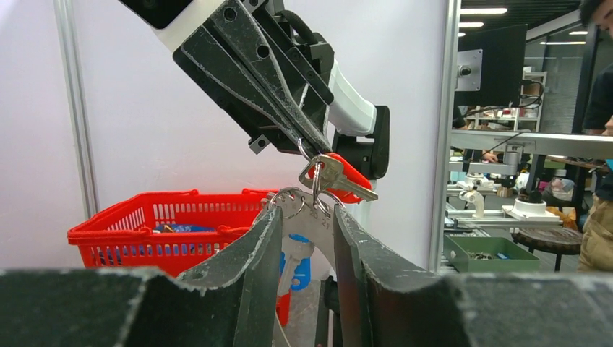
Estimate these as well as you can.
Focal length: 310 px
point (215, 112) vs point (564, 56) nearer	point (215, 112)
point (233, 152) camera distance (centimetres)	89.0
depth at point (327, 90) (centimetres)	24.1
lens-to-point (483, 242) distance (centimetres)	99.8
